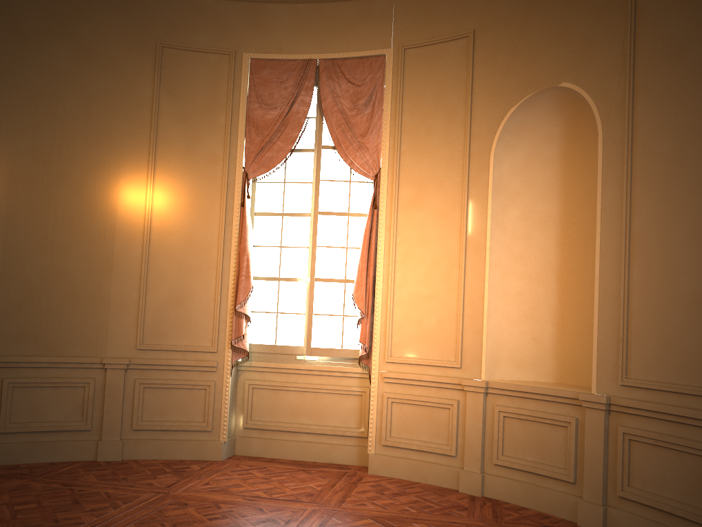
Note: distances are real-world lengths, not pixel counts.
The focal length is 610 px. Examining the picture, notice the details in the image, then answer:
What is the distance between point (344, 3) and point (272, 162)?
1.61m

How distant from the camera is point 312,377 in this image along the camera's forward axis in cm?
569

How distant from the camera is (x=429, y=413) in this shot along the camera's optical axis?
16.5 ft

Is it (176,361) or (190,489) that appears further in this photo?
(176,361)

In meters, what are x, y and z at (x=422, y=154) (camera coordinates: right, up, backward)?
(0.62, 0.94, -5.32)

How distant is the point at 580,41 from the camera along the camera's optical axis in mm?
4460

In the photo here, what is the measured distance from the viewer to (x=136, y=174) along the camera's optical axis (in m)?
5.65

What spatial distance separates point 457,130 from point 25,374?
13.6ft

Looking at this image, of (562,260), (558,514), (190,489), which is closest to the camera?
(558,514)

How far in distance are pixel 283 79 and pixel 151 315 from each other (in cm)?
248

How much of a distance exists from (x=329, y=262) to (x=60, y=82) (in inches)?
110

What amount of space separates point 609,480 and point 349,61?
4141 millimetres

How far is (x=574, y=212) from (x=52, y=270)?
440 cm

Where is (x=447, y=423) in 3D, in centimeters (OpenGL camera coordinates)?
(79, -131, -492)

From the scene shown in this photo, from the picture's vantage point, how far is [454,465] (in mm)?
4836

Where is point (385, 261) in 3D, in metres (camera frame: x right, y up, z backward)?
(0.31, 0.02, -5.37)

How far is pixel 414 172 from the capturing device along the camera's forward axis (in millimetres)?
5344

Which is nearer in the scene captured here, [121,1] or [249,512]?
[249,512]

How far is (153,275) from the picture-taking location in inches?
221

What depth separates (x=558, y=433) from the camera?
4249 mm

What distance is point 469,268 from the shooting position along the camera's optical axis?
4.95 meters

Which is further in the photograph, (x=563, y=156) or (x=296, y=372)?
(x=296, y=372)

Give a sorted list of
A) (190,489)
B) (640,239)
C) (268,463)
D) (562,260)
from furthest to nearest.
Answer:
(268,463), (562,260), (190,489), (640,239)
